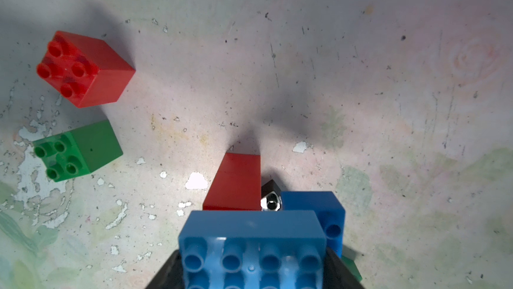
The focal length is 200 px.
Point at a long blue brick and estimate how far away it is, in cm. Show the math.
Pixel: (249, 253)
Endpoints: (181, 257), (323, 257)
Size in pixels = 323 - 181 = 142 px
Real size: about 5.4 cm
Depth = focal length * real size / size in pixels = 200 * 5.4 / 142 = 7.6 cm
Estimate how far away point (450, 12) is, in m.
0.15
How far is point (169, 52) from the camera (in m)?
0.16
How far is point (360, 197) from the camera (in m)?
0.19
